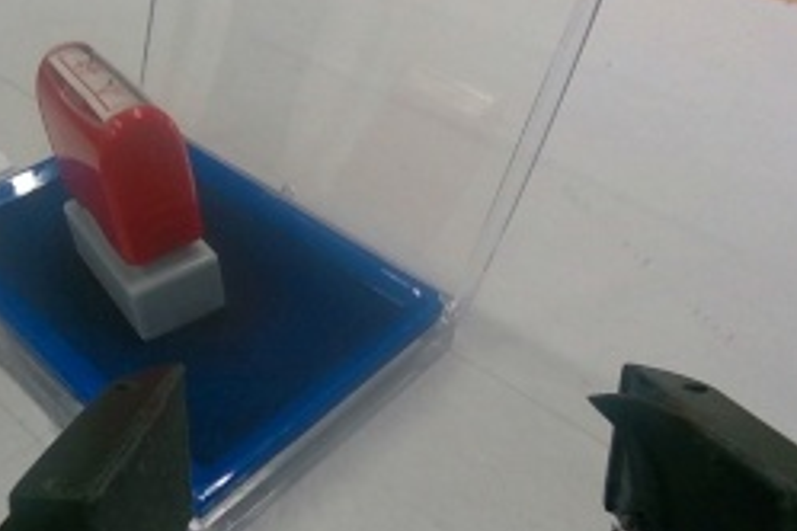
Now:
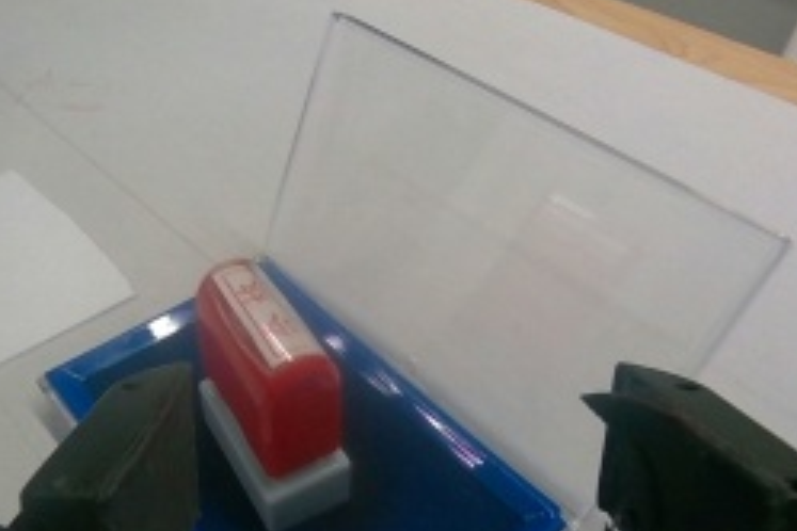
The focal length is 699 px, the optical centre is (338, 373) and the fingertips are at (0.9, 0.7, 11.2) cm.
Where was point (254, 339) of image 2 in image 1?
[89, 102]
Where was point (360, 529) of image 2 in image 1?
[234, 330]
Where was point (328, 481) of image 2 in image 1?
[194, 276]
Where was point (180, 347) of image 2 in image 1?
[50, 193]
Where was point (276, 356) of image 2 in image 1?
[109, 110]
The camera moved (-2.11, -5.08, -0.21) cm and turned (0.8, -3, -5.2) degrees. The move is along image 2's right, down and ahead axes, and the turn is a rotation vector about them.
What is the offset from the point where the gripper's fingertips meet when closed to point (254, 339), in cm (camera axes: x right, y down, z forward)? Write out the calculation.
Match in image 1: (89, 102)
Lens distortion: small
Corrected for the turn = (89, 102) rotated by (-0.8, 3, 5.2) degrees = (155, 98)
Shift in y = 98 - 339 = -241 px
Pixels from centre = 98 - 373 = -275 px
Depth = (focal length * move down - pixels from centre * move ahead) / shift = (699 * (-5.08) - (-275) * (-0.21)) / (-241) = (-3550.92 - 57.75) / (-241) = -3608.67 / (-241) = 15.0 cm
Right of the camera = (x - centre x) * depth / focal length = (254 - 338) * 15.0 / 699 = -1.8 cm
Down from the camera = (y - centre y) * depth / focal length = (339 - 373) * 15.0 / 699 = -0.7 cm
Offset = (right, down, depth) - fingertips = (-1.8, -0.7, 15.0) - (0.9, 0.7, 11.2) = (-2.7, -1.4, 3.8) cm
If I closed now, would that point be between the fingertips? no
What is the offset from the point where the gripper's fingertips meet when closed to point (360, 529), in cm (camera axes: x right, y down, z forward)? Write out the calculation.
Match in image 1: (234, 330)
Lens distortion: small
Corrected for the turn = (234, 330) rotated by (-0.8, 3, 5.2) degrees = (275, 332)
Shift in y = 332 - 529 = -197 px
Pixels from centre = 332 - 373 = -41 px
Depth = (focal length * move down - pixels from centre * move ahead) / shift = (699 * (-5.08) - (-41) * (-0.21)) / (-197) = (-3550.92 - 8.61) / (-197) = -3559.53 / (-197) = 18.1 cm
Right of the camera = (x - centre x) * depth / focal length = (360 - 338) * 18.1 / 699 = 0.6 cm
Down from the camera = (y - centre y) * depth / focal length = (529 - 373) * 18.1 / 699 = 4.0 cm
Offset = (right, down, depth) - fingertips = (0.6, 4.0, 18.1) - (0.9, 0.7, 11.2) = (-0.3, 3.3, 6.9) cm
If I closed now, would that point be between the fingertips? no
